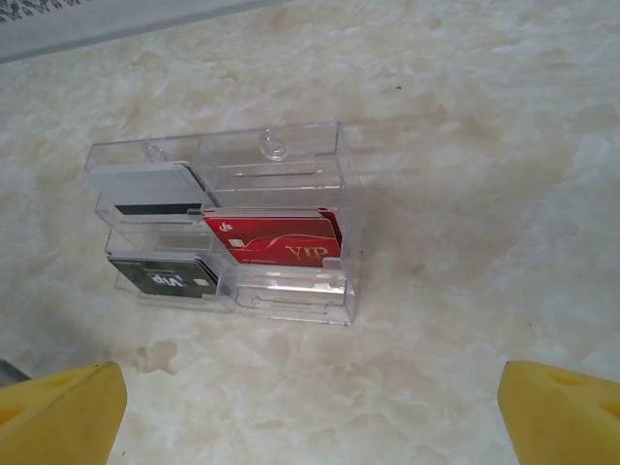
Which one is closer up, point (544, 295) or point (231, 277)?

point (544, 295)

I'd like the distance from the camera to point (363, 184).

about 322 millimetres

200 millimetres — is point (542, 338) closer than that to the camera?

no

